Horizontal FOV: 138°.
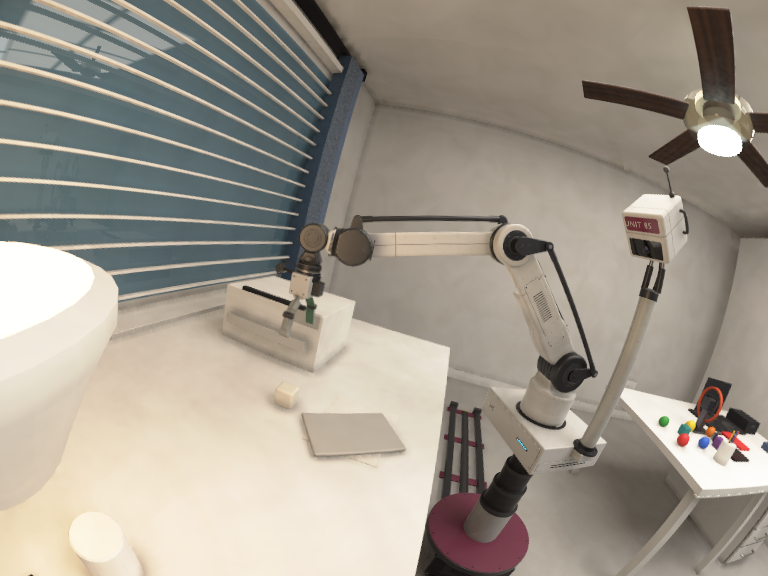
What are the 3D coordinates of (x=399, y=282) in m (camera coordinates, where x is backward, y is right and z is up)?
(-3.316, 0.161, 0.057)

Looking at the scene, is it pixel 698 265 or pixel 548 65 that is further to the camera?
pixel 698 265

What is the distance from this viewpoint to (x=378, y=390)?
3.684ft

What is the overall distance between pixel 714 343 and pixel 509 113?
3.844 metres

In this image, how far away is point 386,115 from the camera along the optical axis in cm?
312.1

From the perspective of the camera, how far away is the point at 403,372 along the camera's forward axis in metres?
1.331

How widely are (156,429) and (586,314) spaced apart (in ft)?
11.631

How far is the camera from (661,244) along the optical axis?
56.1 centimetres

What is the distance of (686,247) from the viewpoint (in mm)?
2485

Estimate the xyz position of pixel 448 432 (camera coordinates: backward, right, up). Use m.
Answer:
(-2.192, 0.483, -1.082)

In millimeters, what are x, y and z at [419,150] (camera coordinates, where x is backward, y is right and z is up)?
(-3096, 369, 1429)

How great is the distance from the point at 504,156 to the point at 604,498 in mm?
3165

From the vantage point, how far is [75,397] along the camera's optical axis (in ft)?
0.466

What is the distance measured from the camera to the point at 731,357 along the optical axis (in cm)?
187.7

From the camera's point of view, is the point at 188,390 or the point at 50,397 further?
the point at 188,390

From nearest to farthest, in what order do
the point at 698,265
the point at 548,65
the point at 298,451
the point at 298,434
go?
the point at 298,451 < the point at 298,434 < the point at 548,65 < the point at 698,265

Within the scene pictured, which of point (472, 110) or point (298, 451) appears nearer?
point (298, 451)

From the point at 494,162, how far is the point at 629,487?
127.08 inches

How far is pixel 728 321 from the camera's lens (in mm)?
2045

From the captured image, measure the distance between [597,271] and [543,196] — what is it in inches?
38.32

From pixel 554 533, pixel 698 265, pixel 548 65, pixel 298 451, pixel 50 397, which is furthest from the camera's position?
pixel 698 265

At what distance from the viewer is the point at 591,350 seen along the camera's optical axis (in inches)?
114.86

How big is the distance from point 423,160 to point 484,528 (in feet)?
10.210
